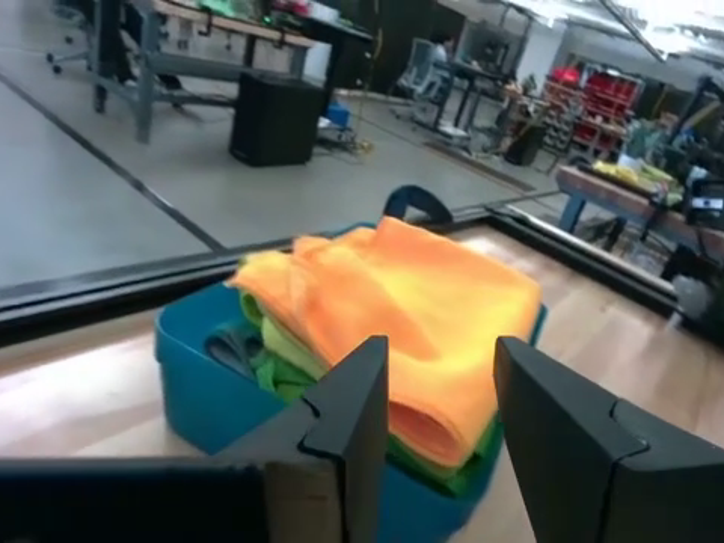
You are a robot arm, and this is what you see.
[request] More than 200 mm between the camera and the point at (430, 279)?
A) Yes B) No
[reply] A) Yes
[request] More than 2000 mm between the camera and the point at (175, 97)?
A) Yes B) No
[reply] A) Yes
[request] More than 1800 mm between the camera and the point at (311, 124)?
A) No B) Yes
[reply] B) Yes
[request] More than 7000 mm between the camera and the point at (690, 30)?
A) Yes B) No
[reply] B) No
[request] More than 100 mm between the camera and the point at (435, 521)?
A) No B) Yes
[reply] B) Yes
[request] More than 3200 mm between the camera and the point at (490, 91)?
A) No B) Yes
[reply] B) Yes
